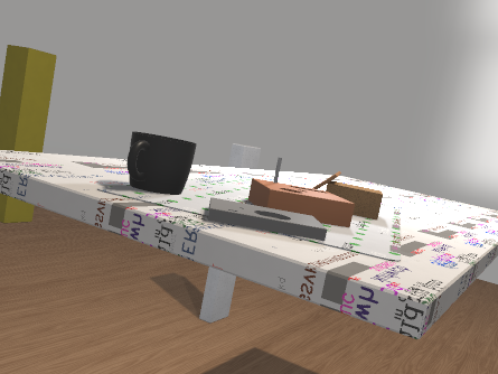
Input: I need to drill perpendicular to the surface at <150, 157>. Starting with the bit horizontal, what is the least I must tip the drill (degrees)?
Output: 5
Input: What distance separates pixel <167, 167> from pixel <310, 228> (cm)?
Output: 19.4
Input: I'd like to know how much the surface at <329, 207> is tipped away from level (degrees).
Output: 90
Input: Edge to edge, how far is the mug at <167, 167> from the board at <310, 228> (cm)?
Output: 6.3
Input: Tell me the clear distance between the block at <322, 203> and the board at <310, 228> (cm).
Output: 2.8
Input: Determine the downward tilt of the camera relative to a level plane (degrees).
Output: 6
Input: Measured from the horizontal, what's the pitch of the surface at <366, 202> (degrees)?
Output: 90
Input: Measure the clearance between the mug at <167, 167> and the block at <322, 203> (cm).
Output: 8.8
